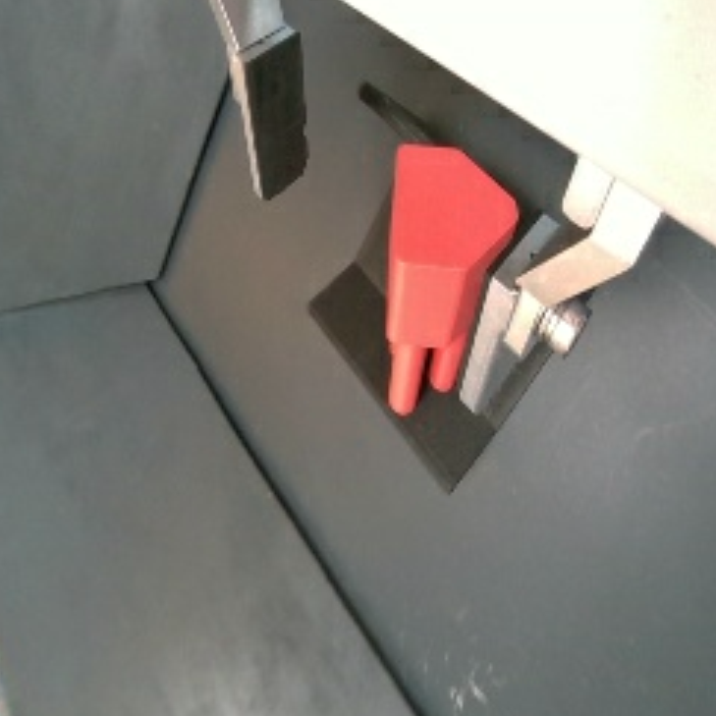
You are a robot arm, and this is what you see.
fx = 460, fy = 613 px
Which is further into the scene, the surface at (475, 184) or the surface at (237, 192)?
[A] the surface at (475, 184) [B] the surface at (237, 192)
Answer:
[B]
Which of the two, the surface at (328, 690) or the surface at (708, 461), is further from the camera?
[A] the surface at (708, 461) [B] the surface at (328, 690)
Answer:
[B]
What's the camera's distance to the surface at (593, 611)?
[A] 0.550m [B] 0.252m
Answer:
[B]
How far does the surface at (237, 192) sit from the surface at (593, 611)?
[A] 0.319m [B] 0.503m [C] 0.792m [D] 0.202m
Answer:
[A]
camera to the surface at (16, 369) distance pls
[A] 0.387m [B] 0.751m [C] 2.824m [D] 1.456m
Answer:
[A]
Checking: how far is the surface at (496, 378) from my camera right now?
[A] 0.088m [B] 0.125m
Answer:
[B]
